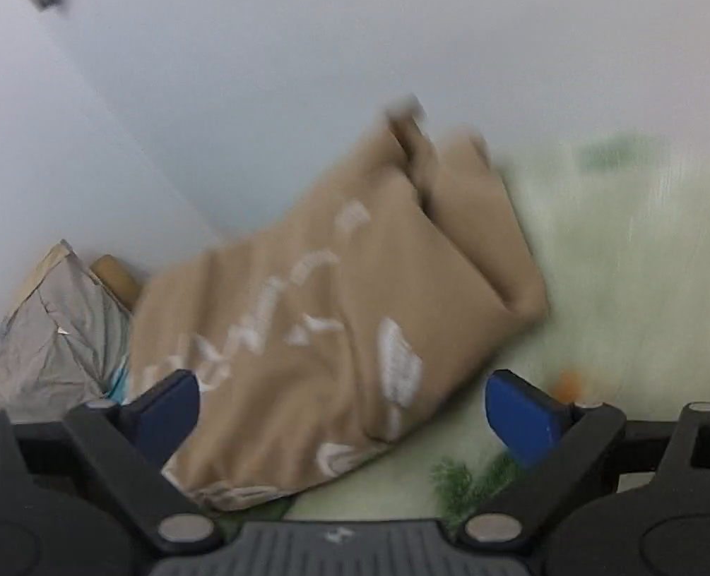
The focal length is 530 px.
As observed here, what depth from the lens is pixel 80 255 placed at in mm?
1228

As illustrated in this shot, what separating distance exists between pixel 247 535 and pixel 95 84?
1358 millimetres

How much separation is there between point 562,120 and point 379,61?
0.192m

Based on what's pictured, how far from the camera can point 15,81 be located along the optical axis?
1.049 meters

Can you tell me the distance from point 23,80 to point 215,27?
814 millimetres

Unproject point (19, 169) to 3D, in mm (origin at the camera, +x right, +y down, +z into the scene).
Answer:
(-844, -288, 1106)

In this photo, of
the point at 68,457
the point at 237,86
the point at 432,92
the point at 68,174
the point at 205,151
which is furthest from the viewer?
the point at 68,174

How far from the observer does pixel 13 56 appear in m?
1.029

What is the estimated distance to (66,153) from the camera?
3.820 feet

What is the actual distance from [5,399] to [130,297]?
0.404m

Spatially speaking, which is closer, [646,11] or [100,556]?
[100,556]

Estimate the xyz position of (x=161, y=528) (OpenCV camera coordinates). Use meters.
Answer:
(-0.023, 0.030, 0.057)

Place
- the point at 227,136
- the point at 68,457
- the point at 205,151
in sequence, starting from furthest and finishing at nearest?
the point at 205,151, the point at 227,136, the point at 68,457

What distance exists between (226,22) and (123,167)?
0.805 m

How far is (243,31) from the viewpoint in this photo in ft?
1.895

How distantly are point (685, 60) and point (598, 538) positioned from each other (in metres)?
0.310

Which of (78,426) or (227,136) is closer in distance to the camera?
(78,426)

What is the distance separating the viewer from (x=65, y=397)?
3.470 ft

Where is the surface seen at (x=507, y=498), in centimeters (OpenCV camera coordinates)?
(2.1, 2.9, 6.6)

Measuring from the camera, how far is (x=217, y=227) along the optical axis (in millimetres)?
1408

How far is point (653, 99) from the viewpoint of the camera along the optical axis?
29.4 cm

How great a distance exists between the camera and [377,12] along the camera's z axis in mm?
418

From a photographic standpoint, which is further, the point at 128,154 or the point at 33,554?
the point at 128,154
